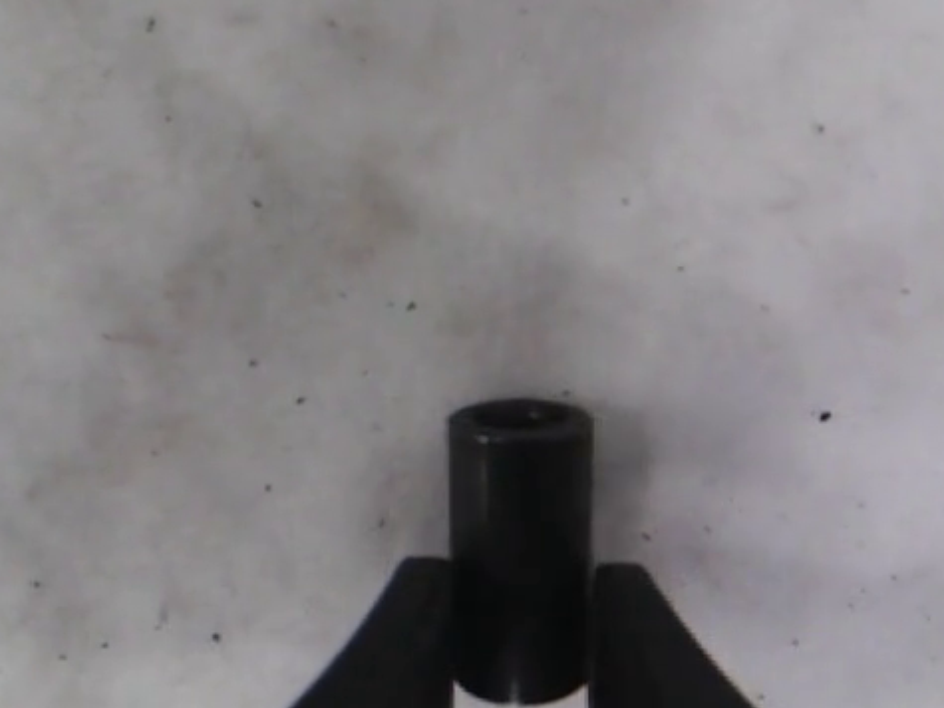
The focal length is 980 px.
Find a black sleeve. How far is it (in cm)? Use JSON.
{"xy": [521, 496], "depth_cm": 11.1}
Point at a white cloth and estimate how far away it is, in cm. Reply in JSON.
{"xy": [173, 217], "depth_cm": 12.3}
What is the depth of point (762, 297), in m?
0.127
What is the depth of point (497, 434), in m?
0.111
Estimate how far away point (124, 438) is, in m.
0.126
